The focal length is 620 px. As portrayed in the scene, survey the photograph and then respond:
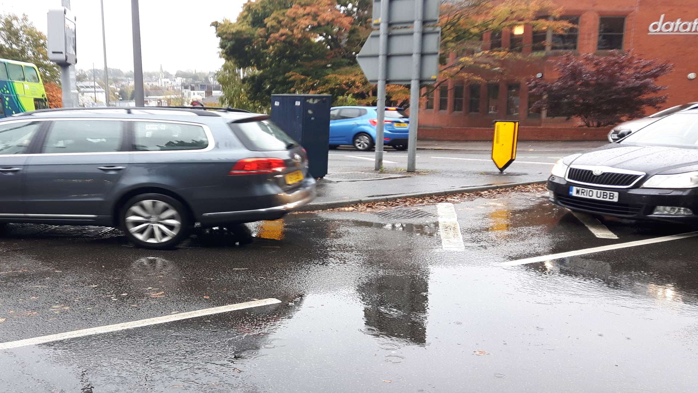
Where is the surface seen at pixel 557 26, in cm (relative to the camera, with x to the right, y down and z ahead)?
(886, -723, 2622)

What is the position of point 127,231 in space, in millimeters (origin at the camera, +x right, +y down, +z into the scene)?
(-2379, 372, 6625)

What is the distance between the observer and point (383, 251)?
6.67 m

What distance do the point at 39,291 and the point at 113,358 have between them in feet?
5.74

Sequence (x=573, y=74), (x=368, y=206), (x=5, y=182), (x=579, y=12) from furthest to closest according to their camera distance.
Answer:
1. (x=579, y=12)
2. (x=573, y=74)
3. (x=368, y=206)
4. (x=5, y=182)

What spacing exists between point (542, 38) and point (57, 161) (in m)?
26.8

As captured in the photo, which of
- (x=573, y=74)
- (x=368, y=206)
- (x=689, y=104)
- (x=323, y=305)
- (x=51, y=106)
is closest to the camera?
(x=323, y=305)

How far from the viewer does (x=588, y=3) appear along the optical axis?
2850 cm

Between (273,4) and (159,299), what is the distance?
2399 cm

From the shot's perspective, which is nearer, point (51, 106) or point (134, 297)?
point (134, 297)

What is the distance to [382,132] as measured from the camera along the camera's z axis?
42.9ft

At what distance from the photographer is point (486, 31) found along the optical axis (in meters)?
26.5

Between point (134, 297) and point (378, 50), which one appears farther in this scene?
point (378, 50)

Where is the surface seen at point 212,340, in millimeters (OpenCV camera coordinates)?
(-912, 961, 4129)

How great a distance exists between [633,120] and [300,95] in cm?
1404

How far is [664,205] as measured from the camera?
695cm

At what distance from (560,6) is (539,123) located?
17.8ft

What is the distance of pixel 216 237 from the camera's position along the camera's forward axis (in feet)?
24.0

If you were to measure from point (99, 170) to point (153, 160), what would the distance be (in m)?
0.59

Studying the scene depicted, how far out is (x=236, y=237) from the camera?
287 inches

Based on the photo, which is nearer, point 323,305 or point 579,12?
point 323,305

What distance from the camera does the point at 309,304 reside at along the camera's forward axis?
489 centimetres

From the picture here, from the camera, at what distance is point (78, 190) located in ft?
21.6
